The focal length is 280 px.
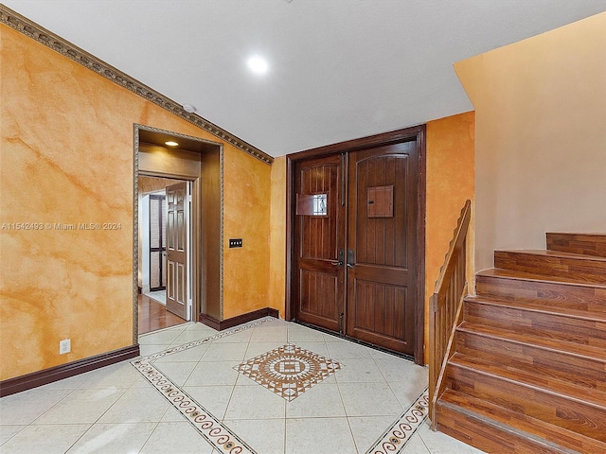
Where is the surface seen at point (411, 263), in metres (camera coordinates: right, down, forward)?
(1.14, 0.38, 2.96)

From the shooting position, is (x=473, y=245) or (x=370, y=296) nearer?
(x=473, y=245)

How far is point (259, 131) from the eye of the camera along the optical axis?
3617 millimetres

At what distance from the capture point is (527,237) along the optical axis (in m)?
3.19

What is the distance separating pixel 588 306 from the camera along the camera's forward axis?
197 cm

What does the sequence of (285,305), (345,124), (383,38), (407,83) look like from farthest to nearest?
(285,305) > (345,124) > (407,83) > (383,38)

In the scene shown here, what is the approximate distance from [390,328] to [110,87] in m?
3.84

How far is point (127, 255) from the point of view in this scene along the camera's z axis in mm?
2928

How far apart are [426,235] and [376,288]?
0.87 metres

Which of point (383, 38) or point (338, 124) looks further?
point (338, 124)

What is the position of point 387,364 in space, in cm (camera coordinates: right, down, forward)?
(86, 139, 284)

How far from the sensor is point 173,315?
4.39 meters

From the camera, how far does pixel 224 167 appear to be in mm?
3750

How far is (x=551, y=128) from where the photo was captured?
3096mm

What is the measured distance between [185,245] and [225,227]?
87cm

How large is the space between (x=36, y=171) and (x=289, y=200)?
2.66 m

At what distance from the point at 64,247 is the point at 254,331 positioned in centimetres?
225

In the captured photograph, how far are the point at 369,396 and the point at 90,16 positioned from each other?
3691 mm

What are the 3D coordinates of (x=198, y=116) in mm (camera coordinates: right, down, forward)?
(-1271, -1340, 3408)

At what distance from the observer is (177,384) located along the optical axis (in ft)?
7.98

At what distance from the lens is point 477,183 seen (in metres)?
2.62

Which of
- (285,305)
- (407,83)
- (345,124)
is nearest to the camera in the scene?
(407,83)
